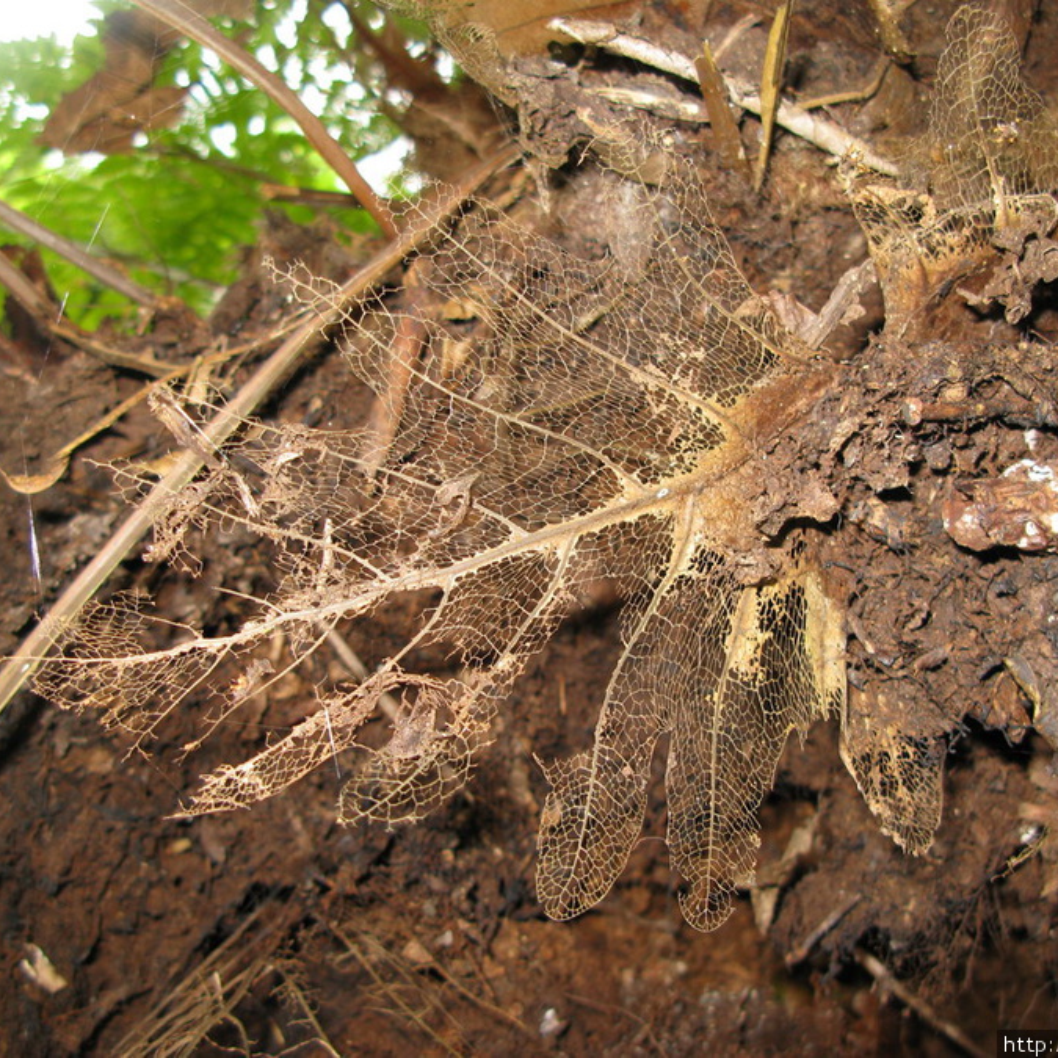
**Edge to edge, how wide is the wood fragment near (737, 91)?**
0.5 centimeters

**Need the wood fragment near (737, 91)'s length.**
8.5 centimeters

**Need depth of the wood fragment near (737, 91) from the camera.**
20.0 centimeters

